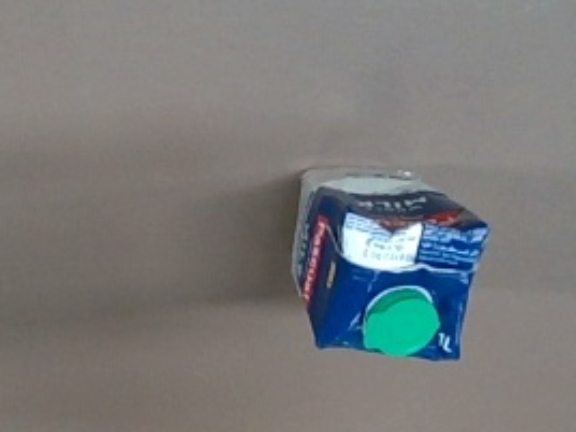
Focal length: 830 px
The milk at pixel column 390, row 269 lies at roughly 37 cm from the camera.
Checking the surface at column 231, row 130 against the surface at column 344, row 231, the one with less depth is the surface at column 344, row 231.
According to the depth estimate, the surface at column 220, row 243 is 58 cm from the camera.
